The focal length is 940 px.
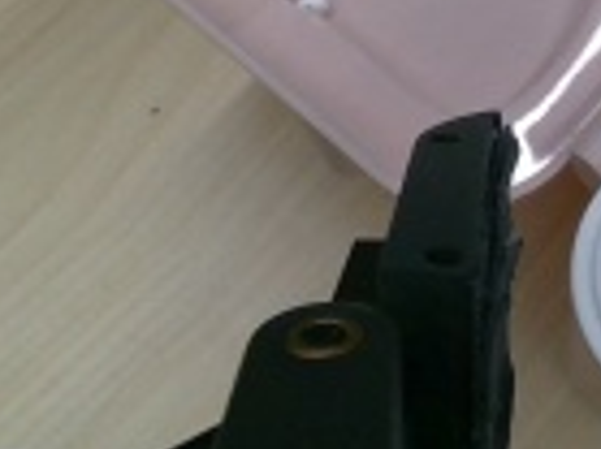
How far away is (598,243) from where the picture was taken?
6.31 inches

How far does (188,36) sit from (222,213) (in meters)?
0.07

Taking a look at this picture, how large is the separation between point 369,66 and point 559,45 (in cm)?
4.5

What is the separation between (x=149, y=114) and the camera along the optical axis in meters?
0.33

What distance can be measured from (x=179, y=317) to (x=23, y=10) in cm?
12.6

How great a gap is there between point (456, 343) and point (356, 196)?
23.3cm

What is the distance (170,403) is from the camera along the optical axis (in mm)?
308

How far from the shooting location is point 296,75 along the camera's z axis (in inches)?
8.84

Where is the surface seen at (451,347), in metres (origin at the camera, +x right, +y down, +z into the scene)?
(0.013, 0.010, 0.079)

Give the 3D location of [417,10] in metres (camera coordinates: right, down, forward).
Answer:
(0.028, -0.052, 0.226)

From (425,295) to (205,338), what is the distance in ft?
0.78

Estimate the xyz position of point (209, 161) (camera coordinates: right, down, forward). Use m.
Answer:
(-0.028, -0.021, 0.325)

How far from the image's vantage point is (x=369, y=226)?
0.31 metres

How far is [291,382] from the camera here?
7.2 cm

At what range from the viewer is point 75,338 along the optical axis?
320mm

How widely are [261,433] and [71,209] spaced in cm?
27.4

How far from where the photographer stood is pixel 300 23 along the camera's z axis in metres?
0.23

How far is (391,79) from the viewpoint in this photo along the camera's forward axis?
0.725 ft
